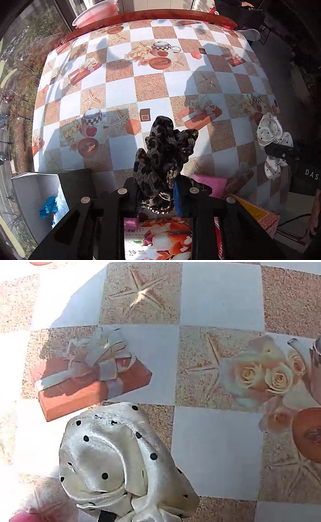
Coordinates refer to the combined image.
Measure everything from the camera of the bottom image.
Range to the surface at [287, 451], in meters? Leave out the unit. 0.192
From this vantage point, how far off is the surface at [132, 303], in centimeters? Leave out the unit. 23.0
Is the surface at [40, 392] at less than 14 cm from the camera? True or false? False.
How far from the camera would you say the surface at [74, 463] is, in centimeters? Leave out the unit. 10.3
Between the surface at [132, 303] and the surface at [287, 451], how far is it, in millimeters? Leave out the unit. 167
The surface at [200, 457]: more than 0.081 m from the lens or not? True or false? True.
